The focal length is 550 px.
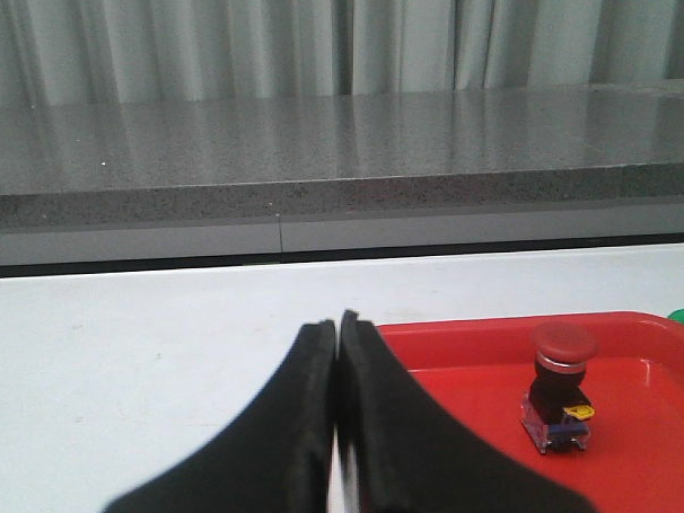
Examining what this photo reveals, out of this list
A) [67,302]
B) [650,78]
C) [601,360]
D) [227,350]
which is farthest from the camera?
[650,78]

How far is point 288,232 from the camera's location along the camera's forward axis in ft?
2.097

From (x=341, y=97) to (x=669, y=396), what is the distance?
89.5 cm

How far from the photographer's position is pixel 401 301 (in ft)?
1.817

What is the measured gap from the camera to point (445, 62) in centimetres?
117.8

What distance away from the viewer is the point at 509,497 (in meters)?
0.062

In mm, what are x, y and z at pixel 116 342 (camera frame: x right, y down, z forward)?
(-203, 77, 504)

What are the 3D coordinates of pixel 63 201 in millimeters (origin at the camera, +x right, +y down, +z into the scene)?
(-303, -61, 603)

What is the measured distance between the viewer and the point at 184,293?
58.4 centimetres

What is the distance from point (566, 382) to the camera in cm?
34.1

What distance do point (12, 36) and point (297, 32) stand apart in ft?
1.883

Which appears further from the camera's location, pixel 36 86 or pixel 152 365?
pixel 36 86

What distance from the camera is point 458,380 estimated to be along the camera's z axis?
0.435 meters

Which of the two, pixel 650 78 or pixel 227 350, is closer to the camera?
pixel 227 350

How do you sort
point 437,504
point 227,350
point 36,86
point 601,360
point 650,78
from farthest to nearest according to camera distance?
point 650,78, point 36,86, point 227,350, point 601,360, point 437,504

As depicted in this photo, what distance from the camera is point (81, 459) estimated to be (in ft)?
1.241

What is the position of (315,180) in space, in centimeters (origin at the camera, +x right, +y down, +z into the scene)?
(-2.9, -8.3, 60.6)

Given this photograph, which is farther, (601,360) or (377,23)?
(377,23)

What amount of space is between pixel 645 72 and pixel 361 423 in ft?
4.564

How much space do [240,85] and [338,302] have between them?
0.788 metres

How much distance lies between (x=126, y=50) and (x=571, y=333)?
1.060 m

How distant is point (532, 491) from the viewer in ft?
0.207

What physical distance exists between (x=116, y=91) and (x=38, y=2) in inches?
8.16
